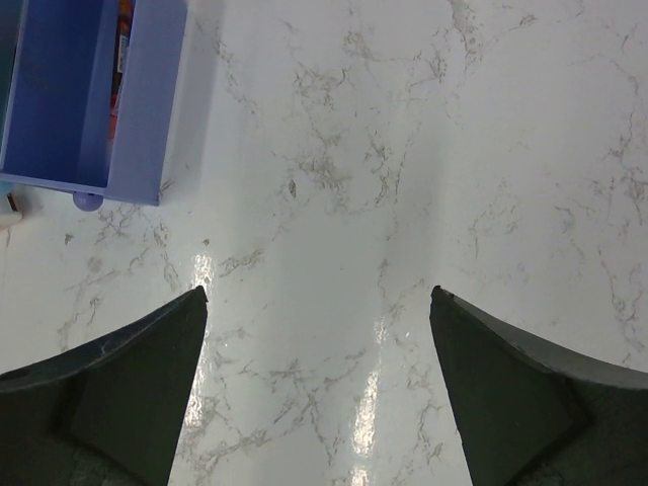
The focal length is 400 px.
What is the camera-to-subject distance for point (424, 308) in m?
0.300

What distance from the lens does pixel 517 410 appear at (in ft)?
0.275

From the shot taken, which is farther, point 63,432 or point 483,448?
point 483,448

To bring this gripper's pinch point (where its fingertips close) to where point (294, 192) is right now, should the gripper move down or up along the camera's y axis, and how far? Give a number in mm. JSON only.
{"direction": "up", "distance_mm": 60}

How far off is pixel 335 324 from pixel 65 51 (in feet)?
0.935

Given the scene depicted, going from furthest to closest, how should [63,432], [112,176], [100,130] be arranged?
1. [100,130]
2. [112,176]
3. [63,432]

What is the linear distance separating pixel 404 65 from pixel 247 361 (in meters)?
0.261

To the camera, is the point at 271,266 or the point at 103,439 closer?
the point at 103,439

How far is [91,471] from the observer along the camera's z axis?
3.01 inches

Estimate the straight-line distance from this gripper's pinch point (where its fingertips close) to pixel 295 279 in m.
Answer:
0.161

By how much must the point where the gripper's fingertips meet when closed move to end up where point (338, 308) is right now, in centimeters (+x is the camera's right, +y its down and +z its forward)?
(1.5, 2.9, 15.6)

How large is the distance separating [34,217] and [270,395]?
246 mm

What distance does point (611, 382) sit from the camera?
0.206ft

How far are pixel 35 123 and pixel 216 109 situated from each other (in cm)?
12.4

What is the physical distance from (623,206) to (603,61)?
0.108m

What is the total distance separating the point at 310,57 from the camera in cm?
31.0

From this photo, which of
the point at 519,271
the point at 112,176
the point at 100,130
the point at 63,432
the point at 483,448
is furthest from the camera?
the point at 100,130

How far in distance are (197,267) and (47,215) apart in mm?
139

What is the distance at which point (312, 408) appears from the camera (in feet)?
1.003

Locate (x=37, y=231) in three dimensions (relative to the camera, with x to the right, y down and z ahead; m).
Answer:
(-0.238, -0.010, 0.328)

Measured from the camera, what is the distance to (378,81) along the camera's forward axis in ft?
1.002

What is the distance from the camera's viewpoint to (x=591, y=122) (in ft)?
0.955

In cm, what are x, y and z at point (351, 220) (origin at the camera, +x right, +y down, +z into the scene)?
(2.3, -1.8, 30.5)

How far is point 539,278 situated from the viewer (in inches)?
11.52

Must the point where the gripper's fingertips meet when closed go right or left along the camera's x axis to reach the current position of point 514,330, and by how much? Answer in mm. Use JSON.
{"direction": "right", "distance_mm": 51}

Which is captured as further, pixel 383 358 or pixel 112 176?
pixel 383 358

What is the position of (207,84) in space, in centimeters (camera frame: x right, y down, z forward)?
(-9.3, -12.8, 31.7)
